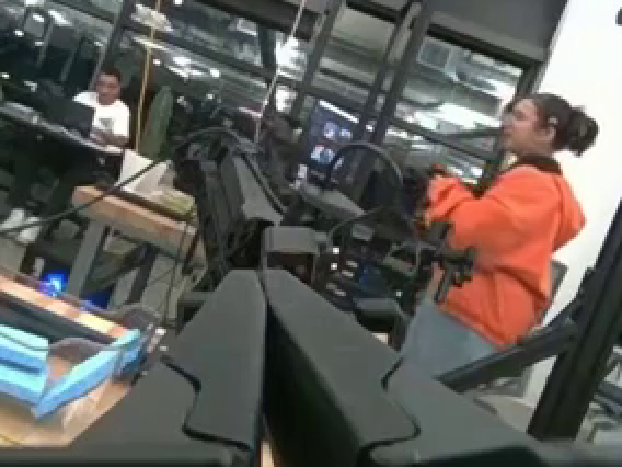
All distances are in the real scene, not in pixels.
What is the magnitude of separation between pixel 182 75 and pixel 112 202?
2.79 metres

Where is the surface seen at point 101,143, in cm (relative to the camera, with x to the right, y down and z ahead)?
(-125.4, -53.5, 410.7)

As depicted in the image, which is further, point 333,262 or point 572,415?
point 572,415

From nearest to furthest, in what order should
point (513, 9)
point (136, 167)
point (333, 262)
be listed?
1. point (333, 262)
2. point (136, 167)
3. point (513, 9)

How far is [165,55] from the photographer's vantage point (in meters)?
4.56

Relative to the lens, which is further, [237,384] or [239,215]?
[239,215]

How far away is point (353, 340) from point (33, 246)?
2.73m

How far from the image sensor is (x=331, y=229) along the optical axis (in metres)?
0.67

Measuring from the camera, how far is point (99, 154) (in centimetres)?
406.8

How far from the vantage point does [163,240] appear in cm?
198.5

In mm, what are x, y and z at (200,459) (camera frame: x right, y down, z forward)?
(-6, 11, 36)

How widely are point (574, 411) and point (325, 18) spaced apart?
4.11 meters

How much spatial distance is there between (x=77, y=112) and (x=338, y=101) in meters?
1.66

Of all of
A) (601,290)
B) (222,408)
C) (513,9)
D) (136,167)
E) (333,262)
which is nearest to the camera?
(222,408)

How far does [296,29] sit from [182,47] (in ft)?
2.48

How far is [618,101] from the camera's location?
433.2 centimetres

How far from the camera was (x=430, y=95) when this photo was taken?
4.78m

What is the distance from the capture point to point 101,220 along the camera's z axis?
1.98 m

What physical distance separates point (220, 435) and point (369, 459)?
0.041 ft

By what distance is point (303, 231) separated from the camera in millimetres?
628

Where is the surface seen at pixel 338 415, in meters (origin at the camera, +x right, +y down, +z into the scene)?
(0.002, 0.017, 0.068)

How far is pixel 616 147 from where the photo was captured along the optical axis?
14.151 feet

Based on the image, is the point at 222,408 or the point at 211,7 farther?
the point at 211,7
